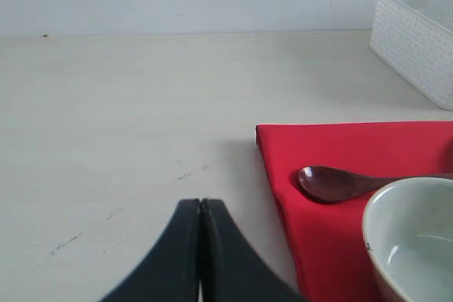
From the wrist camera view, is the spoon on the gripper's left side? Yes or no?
no
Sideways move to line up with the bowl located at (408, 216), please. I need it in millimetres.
152 millimeters to the right
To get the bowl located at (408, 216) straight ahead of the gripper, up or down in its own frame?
down
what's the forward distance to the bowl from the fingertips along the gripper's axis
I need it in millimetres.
roughly 146 millimeters
